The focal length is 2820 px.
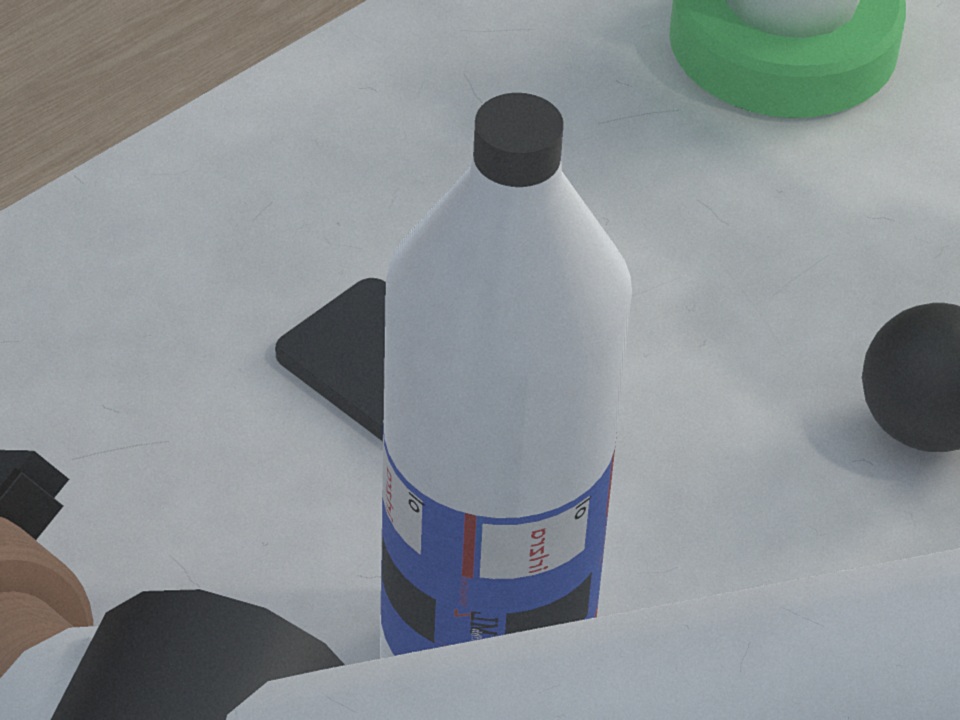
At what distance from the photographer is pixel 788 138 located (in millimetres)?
1406

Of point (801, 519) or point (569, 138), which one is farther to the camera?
point (569, 138)

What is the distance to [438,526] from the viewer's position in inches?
41.21

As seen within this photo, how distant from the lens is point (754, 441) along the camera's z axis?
1269 mm

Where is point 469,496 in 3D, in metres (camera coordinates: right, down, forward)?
(-0.004, 0.050, 1.027)

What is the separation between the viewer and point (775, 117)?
141.6 centimetres

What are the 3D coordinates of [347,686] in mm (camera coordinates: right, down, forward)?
(-39, 97, 839)

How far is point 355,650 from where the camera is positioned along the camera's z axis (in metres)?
1.182

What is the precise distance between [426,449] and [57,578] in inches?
5.52

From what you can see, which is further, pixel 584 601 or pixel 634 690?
pixel 584 601

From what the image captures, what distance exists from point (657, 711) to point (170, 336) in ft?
1.802

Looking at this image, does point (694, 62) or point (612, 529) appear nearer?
point (612, 529)

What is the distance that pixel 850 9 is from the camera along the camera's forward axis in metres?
1.409

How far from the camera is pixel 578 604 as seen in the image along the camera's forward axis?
3.596 ft

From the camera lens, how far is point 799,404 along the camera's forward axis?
4.217 feet

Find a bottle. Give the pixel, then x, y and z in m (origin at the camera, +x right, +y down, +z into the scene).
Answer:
(500, 396), at (0.007, 0.013, 0.985)

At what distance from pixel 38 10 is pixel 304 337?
1.466 metres

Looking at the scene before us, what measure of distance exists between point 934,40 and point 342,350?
381 mm
